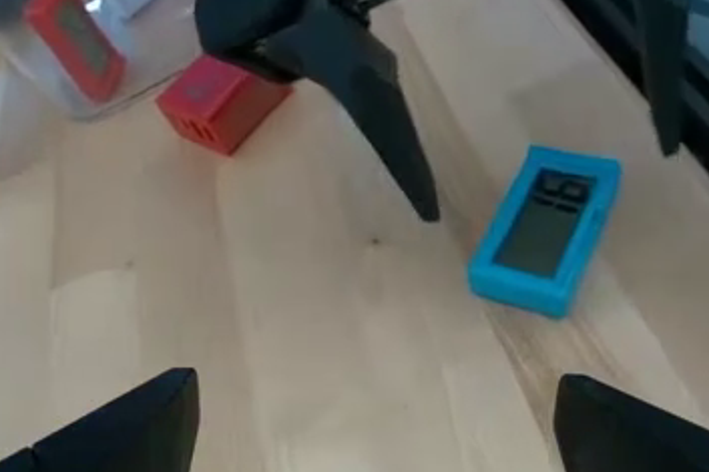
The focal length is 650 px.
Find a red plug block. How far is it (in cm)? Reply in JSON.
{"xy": [215, 101], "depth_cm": 31.7}
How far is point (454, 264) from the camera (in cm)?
25.6
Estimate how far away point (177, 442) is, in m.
0.095
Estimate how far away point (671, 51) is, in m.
0.180
